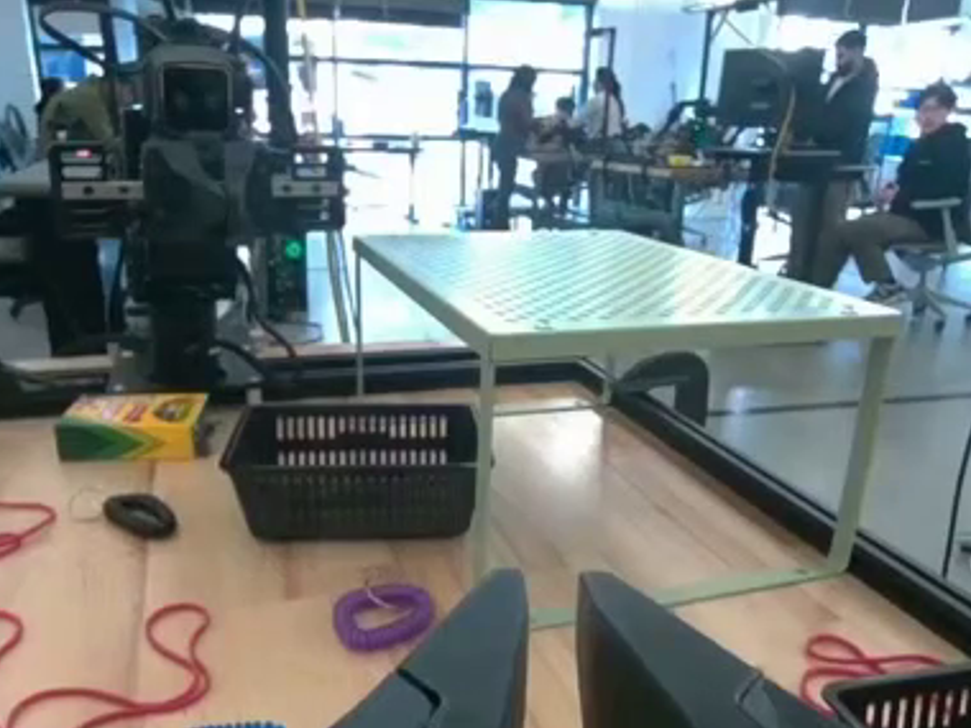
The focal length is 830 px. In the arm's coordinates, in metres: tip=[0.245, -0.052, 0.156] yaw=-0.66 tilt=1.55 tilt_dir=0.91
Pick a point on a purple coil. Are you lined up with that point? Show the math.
Purple coil: at (379, 596)
Going straight down, the gripper lands: below the image
Offset right in the image ≈ -0.059 m
Offset up in the image ≈ 0.283 m
Image right, in the arm's axes = (cos(yaw), sin(yaw)) = (cos(-0.66), sin(-0.66)) = (0.790, -0.613)
Image up, in the arm's axes = (-sin(yaw), cos(yaw)) = (0.613, 0.790)
Move = offset right * image right + offset up * image up = -0.059 * (0.790, -0.613) + 0.283 * (0.613, 0.790) = (0.127, 0.260) m
New position = tip + move = (0.245, -0.052) + (0.127, 0.260) = (0.372, 0.208) m
Distance to move = sqrt(0.127^2 + 0.260^2) = 0.289 m
Lined up (within 0.02 m)? 0.289 >= 0.02, so no
